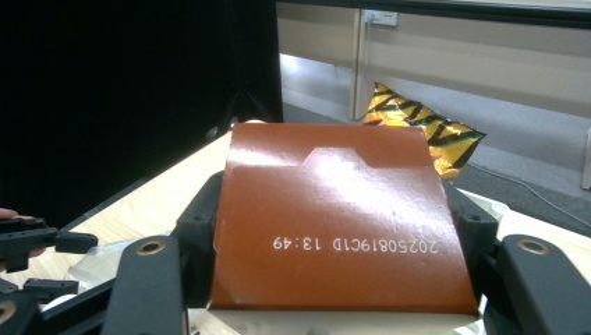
Which object lies further away from the lens, the surface at column 285, row 69 or the surface at column 425, row 21? the surface at column 285, row 69
Which object lies further away from the lens, the surface at column 20, row 41 or the surface at column 386, row 63? the surface at column 386, row 63
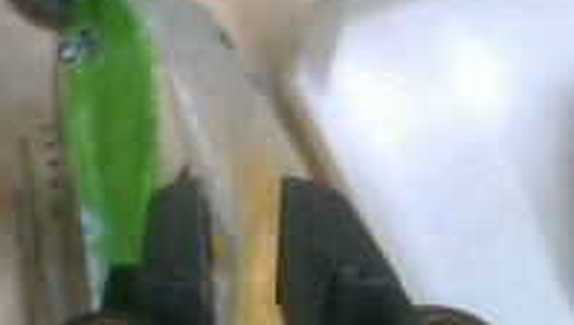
Which object lies further away from the lens, the surface at column 4, row 314 or the surface at column 317, row 161? the surface at column 317, row 161
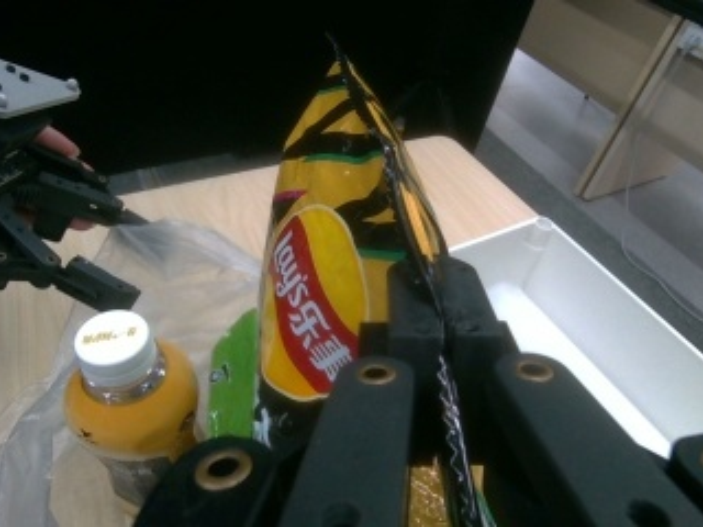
Which object lies further away from the lens, the surface at column 552, row 299 or the surface at column 20, row 86? the surface at column 552, row 299
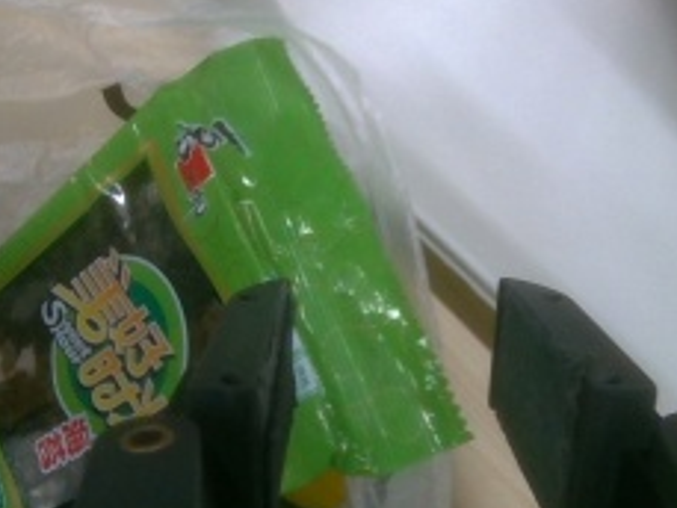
Which object lies further away from the lens, the surface at column 385, row 453 or the surface at column 536, row 373? the surface at column 385, row 453
